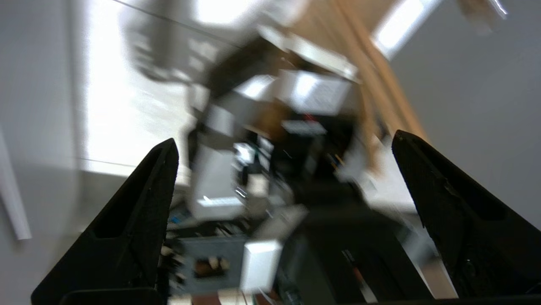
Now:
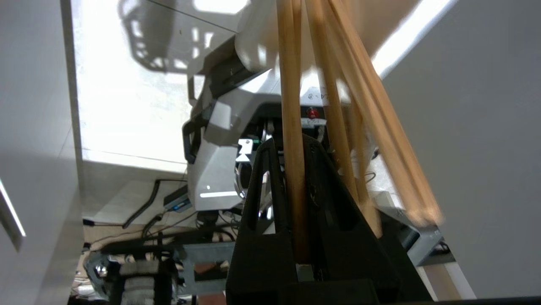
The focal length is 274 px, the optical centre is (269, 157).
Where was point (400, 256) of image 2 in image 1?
[396, 250]
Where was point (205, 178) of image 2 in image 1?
[204, 184]
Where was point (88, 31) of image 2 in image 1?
[94, 44]
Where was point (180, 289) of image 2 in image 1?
[179, 288]
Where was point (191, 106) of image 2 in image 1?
[192, 117]
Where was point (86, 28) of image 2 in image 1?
[92, 40]
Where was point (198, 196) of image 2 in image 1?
[198, 203]
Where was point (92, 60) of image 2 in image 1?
[96, 71]
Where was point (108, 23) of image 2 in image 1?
[113, 36]
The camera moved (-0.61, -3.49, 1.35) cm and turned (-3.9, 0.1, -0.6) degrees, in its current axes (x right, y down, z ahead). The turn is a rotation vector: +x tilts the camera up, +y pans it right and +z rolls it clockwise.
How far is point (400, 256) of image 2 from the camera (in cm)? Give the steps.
Same point in image 1: (396, 250)
Lens distortion: small
With the camera's turn undone = (396, 250) rotated by (3.9, -0.1, 0.6) degrees = (392, 231)
Parallax in y = 231 - 256 = -25 px
Pixels from centre = 231 - 157 = 74 px
Depth = (focal length × move down - pixels from centre × move ahead) / parallax = (274 × (-3.49) - 74 × 1.35) / (-25) = (-956.26 - 99.9) / (-25) = -1056.16 / (-25) = 42.2 cm
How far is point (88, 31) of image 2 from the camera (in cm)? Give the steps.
Same point in image 1: (94, 44)
Lens distortion: small
With the camera's turn undone = (94, 44) rotated by (3.9, -0.1, 0.6) degrees = (89, 19)
Parallax in y = 19 - 31 = -12 px
Pixels from centre = 19 - 157 = -138 px
Depth = (focal length × move down - pixels from centre × move ahead) / parallax = (274 × (-3.49) - (-138) × 1.35) / (-12) = (-956.26 - (-186.3)) / (-12) = -769.96 / (-12) = 64.2 cm
